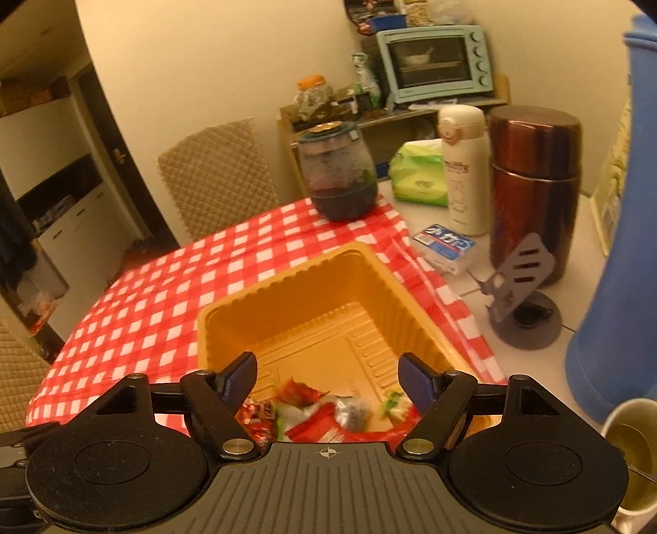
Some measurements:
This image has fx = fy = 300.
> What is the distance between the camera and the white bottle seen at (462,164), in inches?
13.7 inches
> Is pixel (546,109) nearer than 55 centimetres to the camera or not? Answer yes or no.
yes
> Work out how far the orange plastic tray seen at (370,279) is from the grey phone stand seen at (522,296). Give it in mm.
161 millimetres
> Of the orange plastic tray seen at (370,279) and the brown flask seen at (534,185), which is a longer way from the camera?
the orange plastic tray
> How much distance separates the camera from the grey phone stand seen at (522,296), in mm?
240 millimetres
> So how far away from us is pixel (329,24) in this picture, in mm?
972 millimetres
